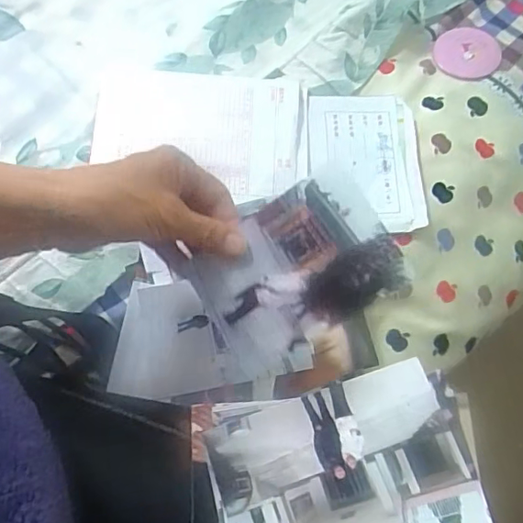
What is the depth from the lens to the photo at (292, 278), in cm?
34.4
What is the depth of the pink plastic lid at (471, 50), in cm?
56.5
